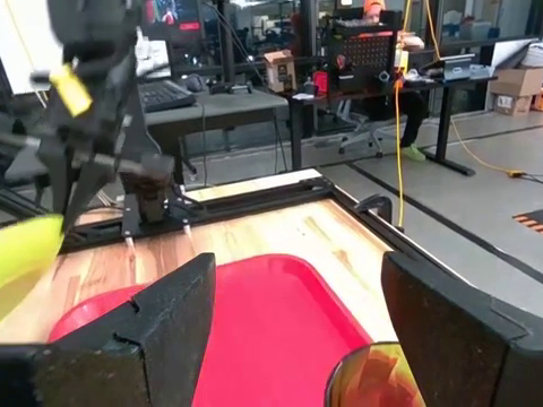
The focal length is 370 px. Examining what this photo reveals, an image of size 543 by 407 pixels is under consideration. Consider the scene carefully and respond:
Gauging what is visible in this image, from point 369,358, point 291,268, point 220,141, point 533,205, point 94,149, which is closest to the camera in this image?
point 369,358

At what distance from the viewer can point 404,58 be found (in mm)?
2686

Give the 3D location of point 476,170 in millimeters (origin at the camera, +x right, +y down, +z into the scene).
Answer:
(1841, -300, 3297)

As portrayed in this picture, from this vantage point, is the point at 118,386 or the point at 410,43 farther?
the point at 410,43

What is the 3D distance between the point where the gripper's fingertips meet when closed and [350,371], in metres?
0.13

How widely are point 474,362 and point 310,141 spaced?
3.99 metres

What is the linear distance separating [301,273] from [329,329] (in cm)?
11.2

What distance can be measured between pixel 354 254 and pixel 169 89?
3.194 ft

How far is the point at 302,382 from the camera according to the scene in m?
0.38

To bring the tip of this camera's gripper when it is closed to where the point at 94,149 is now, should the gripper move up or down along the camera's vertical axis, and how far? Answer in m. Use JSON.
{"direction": "up", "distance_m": 0.072}

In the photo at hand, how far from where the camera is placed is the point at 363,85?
2.50 meters

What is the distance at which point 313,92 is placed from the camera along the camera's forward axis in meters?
2.63

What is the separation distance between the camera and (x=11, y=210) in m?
0.63

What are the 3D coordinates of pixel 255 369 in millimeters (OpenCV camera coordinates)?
(-18, 183, 403)

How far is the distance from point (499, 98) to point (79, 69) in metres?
5.60

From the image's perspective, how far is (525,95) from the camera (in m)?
4.59

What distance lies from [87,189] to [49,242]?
2.54 inches

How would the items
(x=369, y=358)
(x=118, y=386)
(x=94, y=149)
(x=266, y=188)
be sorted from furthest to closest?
(x=266, y=188)
(x=94, y=149)
(x=369, y=358)
(x=118, y=386)

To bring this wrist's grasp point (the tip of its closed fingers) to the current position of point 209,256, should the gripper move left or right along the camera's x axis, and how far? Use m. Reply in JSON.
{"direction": "left", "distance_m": 0.027}

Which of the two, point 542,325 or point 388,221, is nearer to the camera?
point 542,325

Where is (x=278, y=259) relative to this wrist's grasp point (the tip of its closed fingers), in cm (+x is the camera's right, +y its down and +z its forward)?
(0.2, 6.8, 46.4)

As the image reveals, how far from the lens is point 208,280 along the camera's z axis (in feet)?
0.31

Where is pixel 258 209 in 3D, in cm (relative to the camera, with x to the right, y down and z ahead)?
(-2.7, 1.3, 77.0)

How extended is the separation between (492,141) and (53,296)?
4.47 m

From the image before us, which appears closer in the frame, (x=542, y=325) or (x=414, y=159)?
(x=542, y=325)

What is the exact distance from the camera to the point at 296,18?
131.58 inches

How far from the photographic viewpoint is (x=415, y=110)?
3422 mm
